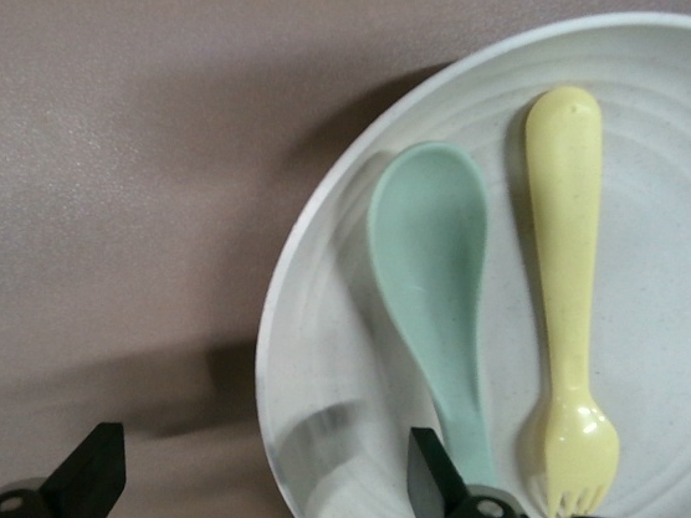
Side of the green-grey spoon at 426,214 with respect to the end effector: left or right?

Right.

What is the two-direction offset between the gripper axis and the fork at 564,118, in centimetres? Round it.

9 cm to the right, 11 cm up.

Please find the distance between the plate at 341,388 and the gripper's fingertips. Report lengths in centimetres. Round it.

Around 3 cm.

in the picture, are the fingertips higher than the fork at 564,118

No.

